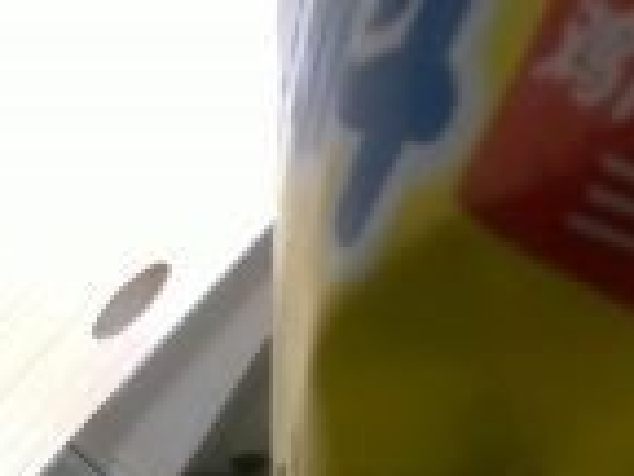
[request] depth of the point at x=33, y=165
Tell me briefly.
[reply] That's 14.1 inches.
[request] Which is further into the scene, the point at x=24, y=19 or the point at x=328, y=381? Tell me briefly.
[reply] The more distant is the point at x=24, y=19.
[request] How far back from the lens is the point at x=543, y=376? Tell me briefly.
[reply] 2.3 inches from the camera.
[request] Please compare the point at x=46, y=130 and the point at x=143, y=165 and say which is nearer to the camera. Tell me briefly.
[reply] The point at x=46, y=130 is closest.
